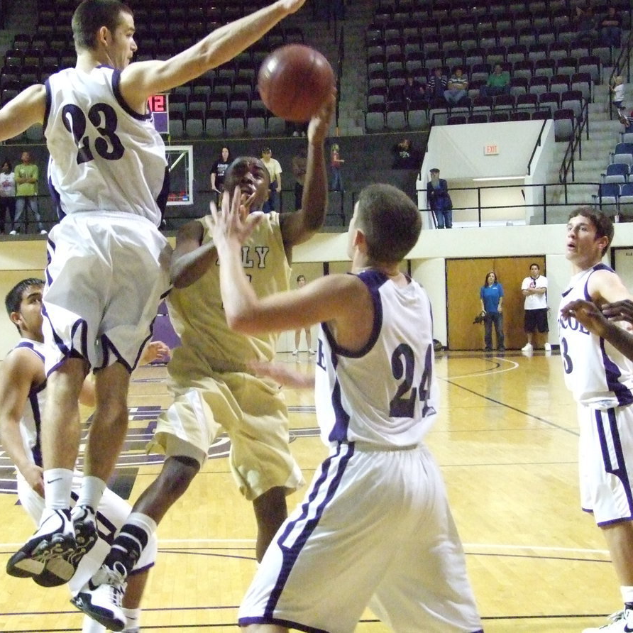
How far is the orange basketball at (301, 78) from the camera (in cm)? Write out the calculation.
Endpoints: (296, 44), (296, 122)
True size ≈ 29.0 cm
Size in pixels = 122 − 44 = 78 px
Focal length ≈ 890 px
Distance from the camera = focal length × true size ÷ size in pixels = 890 × 29.0 ÷ 78 = 330.9 cm
